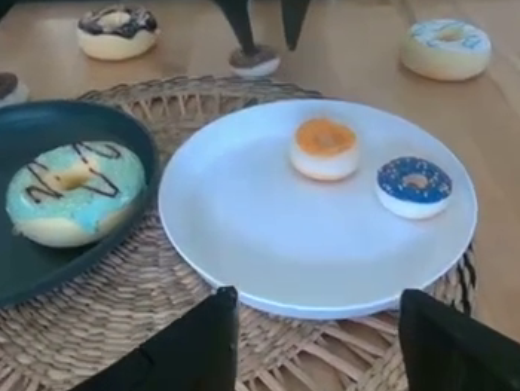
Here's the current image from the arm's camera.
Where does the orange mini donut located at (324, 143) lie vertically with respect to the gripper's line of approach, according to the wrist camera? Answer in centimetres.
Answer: 0.1 cm up
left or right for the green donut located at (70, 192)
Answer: left
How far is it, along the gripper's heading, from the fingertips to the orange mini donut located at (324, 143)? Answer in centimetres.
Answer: about 23.5 cm
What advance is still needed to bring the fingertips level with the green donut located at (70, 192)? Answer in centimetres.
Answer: about 17.6 cm
